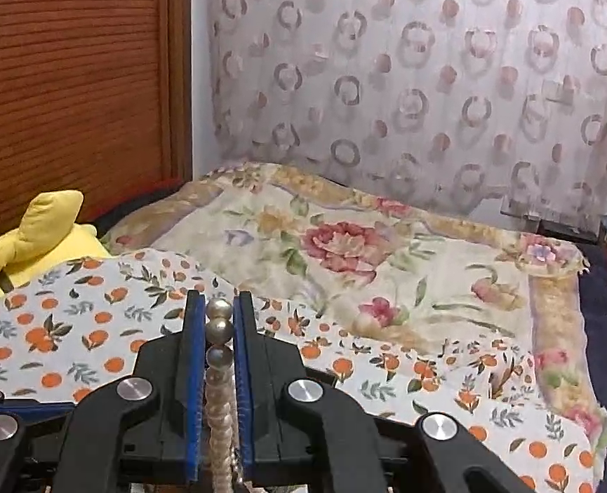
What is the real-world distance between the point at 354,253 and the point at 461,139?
3.694 feet

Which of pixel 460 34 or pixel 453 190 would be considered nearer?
pixel 460 34

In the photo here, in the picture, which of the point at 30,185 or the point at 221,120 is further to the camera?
the point at 221,120

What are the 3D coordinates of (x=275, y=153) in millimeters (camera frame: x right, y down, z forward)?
(-150, -512, 2342)

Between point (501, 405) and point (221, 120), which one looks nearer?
point (501, 405)

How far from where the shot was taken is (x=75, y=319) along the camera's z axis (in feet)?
1.460

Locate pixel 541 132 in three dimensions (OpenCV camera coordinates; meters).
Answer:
(1.170, -0.498, 1.804)

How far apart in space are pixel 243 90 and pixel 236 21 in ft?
1.280

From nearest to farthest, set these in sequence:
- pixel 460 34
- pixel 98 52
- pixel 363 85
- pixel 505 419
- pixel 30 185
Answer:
pixel 505 419, pixel 30 185, pixel 98 52, pixel 460 34, pixel 363 85

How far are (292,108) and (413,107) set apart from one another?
63.7 cm

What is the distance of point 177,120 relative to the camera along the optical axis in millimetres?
1490

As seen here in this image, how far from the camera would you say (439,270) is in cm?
116.3

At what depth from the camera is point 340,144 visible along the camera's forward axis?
7.216ft

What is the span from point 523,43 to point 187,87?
1.724 metres

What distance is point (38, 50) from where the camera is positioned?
79.2 centimetres

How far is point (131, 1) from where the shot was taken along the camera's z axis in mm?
1033

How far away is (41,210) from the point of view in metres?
0.617

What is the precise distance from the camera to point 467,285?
1.114m

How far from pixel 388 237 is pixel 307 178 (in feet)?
1.381

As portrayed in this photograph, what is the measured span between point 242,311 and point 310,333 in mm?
771

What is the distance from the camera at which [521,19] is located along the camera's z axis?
5.304 feet

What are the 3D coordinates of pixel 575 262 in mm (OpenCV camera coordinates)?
(888, 77, 1201)

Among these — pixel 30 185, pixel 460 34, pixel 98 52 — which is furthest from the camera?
pixel 460 34
